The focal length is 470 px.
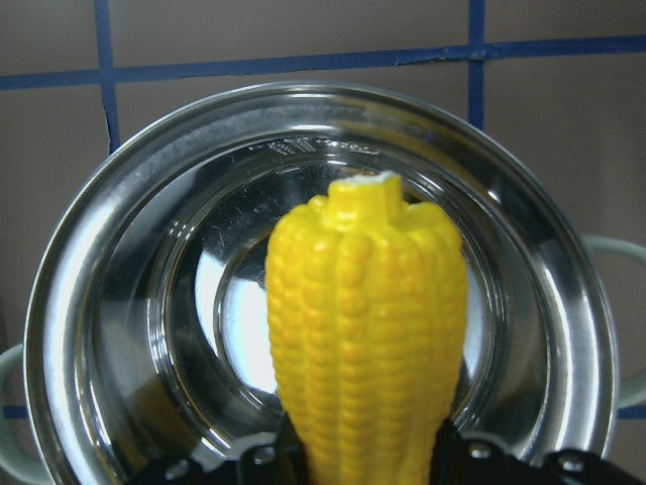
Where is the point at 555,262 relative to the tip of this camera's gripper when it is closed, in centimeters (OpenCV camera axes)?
(7.6, -5.1, 1.7)

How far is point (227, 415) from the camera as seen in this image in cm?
28.0

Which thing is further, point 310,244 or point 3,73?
point 3,73

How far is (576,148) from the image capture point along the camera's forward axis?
0.29 meters

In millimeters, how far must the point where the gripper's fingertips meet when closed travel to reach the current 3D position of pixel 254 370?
137

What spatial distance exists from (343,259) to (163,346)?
0.659ft

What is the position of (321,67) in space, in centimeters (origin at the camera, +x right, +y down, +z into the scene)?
(-0.2, -11.3, 29.8)

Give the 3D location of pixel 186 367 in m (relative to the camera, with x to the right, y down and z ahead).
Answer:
(-0.081, 0.072, 0.274)

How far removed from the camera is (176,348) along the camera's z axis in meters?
0.27

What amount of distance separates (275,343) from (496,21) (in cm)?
26.5

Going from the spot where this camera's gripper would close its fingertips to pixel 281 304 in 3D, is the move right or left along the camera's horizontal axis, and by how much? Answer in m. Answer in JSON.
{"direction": "left", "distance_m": 0.022}

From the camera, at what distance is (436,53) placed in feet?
0.96

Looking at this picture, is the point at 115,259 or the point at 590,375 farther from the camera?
the point at 115,259

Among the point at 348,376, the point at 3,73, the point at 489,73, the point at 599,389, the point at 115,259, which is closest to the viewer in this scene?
the point at 348,376

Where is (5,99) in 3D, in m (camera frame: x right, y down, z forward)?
(-0.217, -0.099, 0.318)

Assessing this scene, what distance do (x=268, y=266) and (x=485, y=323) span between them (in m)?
0.17

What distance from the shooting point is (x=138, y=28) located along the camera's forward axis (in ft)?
1.00

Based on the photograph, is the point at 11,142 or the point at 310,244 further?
the point at 11,142

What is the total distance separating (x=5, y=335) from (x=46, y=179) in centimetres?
12.0

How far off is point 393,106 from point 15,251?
0.30 metres

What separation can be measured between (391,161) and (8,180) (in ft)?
0.91

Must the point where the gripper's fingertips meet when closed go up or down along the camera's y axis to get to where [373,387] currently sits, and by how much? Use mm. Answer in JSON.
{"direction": "up", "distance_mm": 27}

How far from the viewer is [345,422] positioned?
10.7cm

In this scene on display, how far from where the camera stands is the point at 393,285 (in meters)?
0.10

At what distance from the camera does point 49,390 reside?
7.66 inches

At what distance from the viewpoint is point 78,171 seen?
32.1 centimetres

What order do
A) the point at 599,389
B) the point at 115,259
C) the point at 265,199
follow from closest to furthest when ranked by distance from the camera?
the point at 599,389 < the point at 115,259 < the point at 265,199
